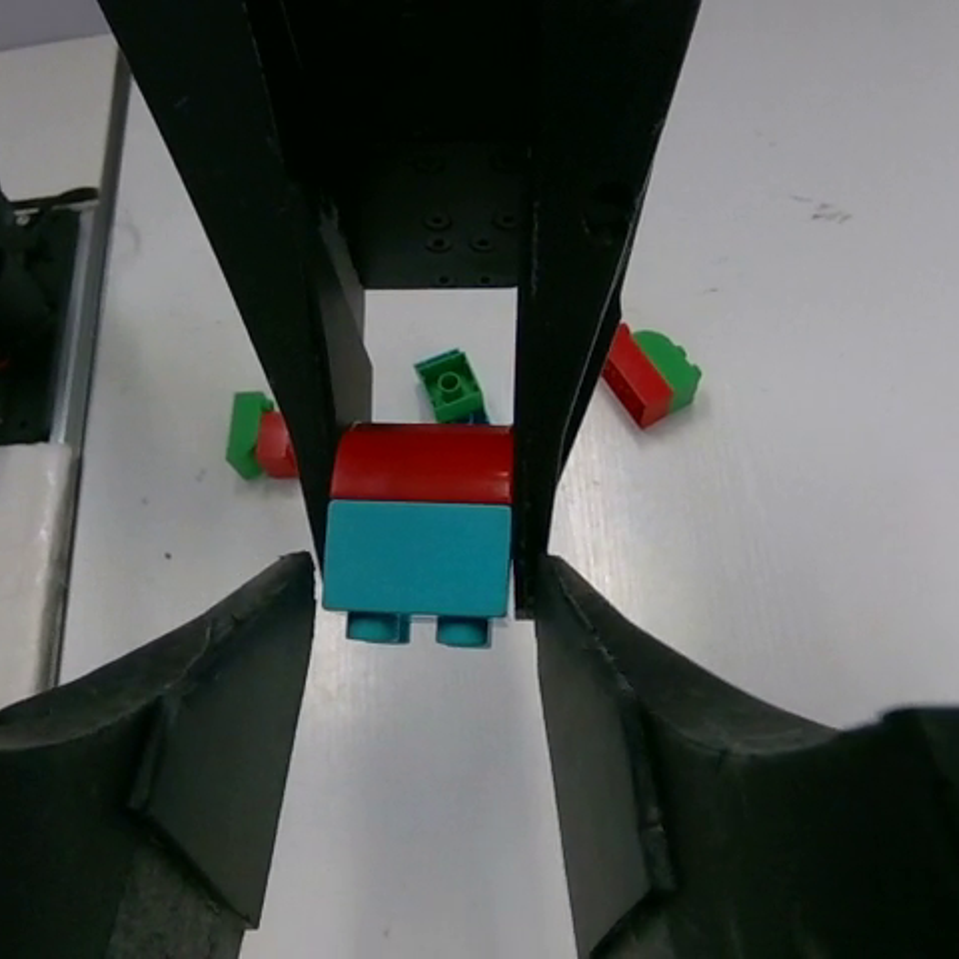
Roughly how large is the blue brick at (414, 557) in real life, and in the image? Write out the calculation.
Actual size ~ 3.1 cm
Edges: (326, 553), (508, 563)
Size in the image = sqrt((508 - 326)**2 + (563 - 553)**2) = 182 px
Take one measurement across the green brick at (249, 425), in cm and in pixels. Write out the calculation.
Actual size ~ 5.2 cm
Edges: (241, 473), (255, 393)
Size in the image = sqrt((255 - 241)**2 + (473 - 393)**2) = 81 px
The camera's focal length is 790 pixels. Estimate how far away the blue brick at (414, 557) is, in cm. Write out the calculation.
Depth = focal length * actual size / size in the image = 790 * 3.1 / 182 = 13.5 cm
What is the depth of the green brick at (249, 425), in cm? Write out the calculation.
Depth = focal length * actual size / size in the image = 790 * 5.2 / 81 = 50.7 cm
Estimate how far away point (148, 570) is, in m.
0.49
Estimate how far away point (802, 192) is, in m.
0.55
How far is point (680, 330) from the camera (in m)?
0.52
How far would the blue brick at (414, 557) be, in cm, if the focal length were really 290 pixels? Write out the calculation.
Depth = focal length * actual size / size in the image = 290 * 3.1 / 182 = 4.9 cm
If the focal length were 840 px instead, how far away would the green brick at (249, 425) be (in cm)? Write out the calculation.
Depth = focal length * actual size / size in the image = 840 * 5.2 / 81 = 53.9 cm
